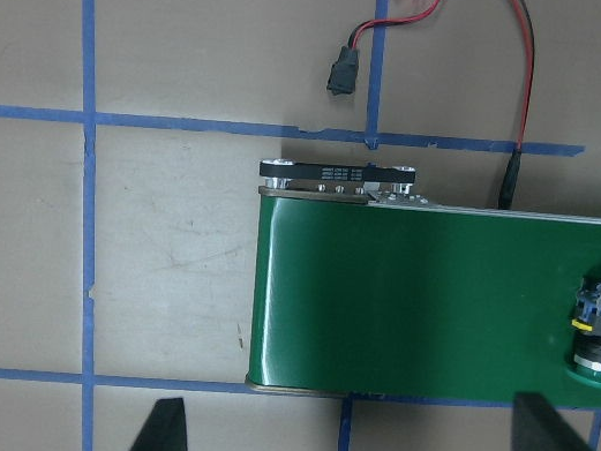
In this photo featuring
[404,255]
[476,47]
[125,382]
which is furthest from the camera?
[125,382]

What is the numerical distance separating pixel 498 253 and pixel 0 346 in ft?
1.45

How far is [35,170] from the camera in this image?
1.507ft

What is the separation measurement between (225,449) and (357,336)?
19.8 centimetres

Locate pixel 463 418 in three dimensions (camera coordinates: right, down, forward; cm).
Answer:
(15.3, 18.2, 50.7)

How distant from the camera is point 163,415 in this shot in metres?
0.14

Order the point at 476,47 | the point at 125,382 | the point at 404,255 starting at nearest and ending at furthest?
the point at 404,255
the point at 476,47
the point at 125,382

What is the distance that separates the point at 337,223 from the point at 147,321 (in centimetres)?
20.9

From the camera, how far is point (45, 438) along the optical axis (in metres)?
0.51

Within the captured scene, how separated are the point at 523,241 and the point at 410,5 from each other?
21.1 centimetres

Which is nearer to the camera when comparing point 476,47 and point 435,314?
point 435,314

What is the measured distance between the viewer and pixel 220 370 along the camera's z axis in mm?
496

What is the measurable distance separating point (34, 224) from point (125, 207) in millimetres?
82

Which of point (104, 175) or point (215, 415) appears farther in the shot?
point (215, 415)

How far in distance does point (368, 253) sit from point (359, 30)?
0.18m

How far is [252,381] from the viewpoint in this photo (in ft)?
1.38

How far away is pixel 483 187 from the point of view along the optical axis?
46.5 centimetres

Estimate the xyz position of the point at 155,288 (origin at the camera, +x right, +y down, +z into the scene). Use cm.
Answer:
(-13.0, 5.7, 48.1)

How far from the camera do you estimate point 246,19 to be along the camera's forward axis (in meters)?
0.44

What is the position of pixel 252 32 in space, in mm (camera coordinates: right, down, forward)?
(-40, -159, 439)

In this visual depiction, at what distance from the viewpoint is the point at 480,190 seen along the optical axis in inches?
18.34

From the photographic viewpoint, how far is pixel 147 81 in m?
0.45

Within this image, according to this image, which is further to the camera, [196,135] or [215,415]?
[215,415]
